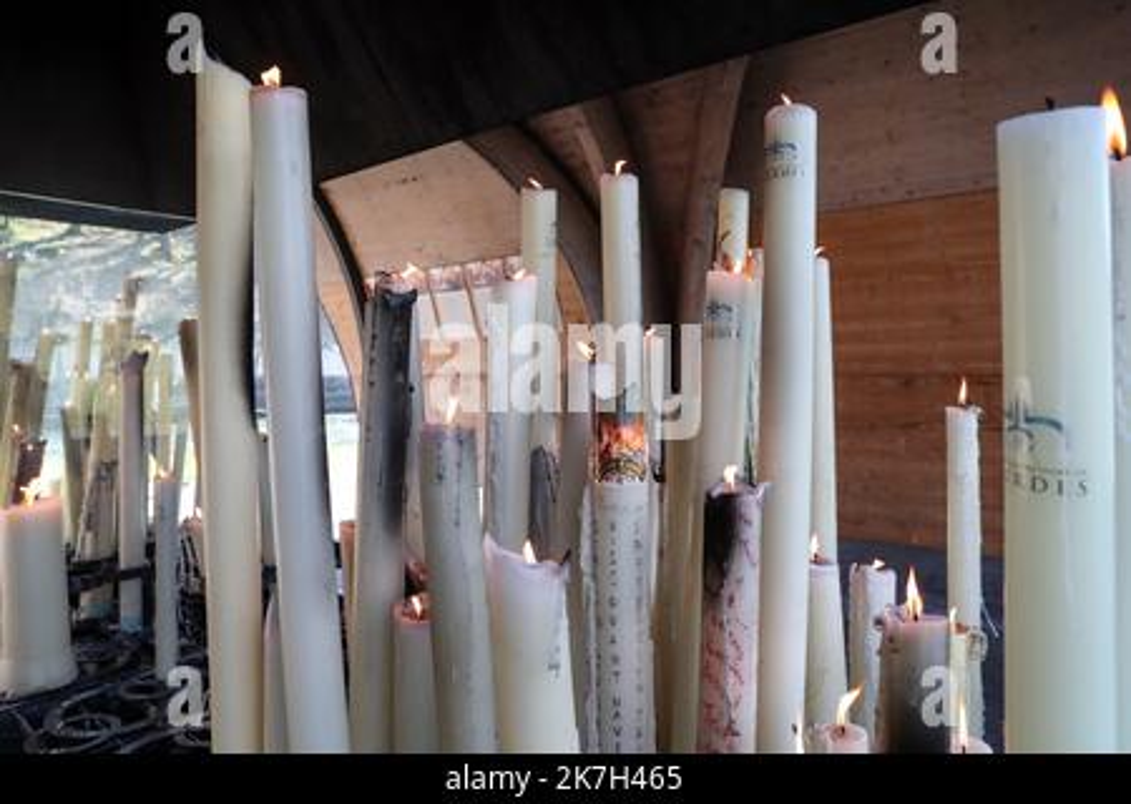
<question>how much further is pixel (x=483, y=38) than the tall white candle @ (x=227, y=408) from the cam</question>
<answer>23 cm</answer>
<question>Pixel (x=54, y=126) is how far from the camera?</question>
<answer>196 cm</answer>
<question>How far off is pixel (x=529, y=599) from whoever took this picture?</question>
<answer>131 cm</answer>
<question>Camera distance of pixel (x=390, y=332)?</question>
<answer>135 cm</answer>
<question>Straight-line distance, the tall white candle @ (x=227, y=408) to pixel (x=483, y=38)?</question>
<answer>65 cm</answer>
